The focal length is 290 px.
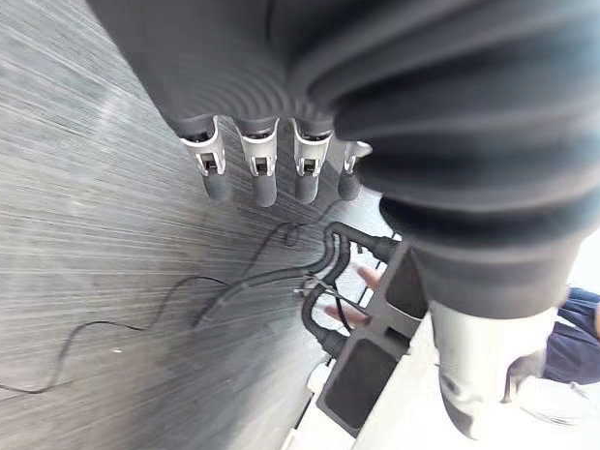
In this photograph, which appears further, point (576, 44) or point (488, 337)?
point (488, 337)

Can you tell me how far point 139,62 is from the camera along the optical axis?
7.7 centimetres

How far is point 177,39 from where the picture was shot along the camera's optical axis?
0.218 feet

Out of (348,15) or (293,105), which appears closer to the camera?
(348,15)

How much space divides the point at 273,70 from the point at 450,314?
0.07m

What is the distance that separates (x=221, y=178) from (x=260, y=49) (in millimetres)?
98

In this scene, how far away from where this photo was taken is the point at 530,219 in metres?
0.06

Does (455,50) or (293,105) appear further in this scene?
(293,105)

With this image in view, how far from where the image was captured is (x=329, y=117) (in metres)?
0.08

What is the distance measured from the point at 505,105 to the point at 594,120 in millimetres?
16

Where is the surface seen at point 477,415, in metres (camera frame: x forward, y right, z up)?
(0.105, 0.066, -0.071)

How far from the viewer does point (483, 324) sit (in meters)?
0.06

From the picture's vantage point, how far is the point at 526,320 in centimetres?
6.1

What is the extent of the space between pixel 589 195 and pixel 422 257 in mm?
34

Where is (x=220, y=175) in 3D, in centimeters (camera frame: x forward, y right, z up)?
(15.4, -4.1, 2.5)

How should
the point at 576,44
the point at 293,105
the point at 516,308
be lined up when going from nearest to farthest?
the point at 576,44
the point at 516,308
the point at 293,105

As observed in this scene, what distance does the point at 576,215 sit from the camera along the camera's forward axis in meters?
0.06

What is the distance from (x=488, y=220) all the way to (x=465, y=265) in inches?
0.44

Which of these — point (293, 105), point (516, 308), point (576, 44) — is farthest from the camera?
point (293, 105)

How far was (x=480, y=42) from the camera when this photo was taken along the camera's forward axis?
0.147ft

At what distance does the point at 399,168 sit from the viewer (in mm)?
65

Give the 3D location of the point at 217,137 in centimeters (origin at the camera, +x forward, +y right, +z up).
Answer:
(12.4, -3.4, 3.6)

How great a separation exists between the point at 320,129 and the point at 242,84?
61 millimetres
